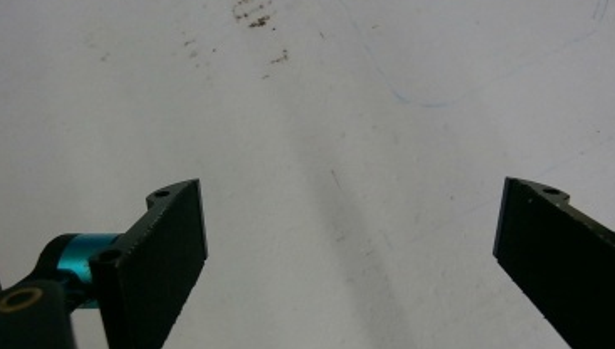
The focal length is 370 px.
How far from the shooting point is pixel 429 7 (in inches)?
10.57

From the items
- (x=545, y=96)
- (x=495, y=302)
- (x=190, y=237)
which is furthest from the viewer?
(x=545, y=96)

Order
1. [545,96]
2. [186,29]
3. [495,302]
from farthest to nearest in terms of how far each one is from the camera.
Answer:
[186,29], [545,96], [495,302]

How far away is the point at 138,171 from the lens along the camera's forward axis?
258mm

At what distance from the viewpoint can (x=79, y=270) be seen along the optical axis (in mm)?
71

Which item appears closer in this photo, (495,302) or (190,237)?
(190,237)

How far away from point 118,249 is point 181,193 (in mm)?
25

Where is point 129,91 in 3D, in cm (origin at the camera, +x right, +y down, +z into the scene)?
(-13.0, -6.1, 26.8)

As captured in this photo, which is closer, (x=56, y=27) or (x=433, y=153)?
(x=433, y=153)

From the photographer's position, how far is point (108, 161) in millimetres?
260

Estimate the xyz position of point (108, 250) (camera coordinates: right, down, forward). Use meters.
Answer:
(-0.037, 0.014, 0.067)

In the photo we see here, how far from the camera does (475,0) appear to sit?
26.8 cm

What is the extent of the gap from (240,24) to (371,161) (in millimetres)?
142

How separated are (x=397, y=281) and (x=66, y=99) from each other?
0.887ft

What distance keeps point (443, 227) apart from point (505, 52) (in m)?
0.135

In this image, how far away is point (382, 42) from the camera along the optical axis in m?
0.265

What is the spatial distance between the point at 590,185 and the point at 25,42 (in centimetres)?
42.2

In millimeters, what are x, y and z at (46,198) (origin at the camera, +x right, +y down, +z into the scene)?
(-185, 17, 258)

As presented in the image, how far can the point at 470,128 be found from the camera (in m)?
0.252

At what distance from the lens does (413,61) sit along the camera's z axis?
26.2 cm

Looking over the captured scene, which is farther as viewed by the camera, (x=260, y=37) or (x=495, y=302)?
(x=260, y=37)

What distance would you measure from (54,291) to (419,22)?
27.4 cm

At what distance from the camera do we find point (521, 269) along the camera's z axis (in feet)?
0.303
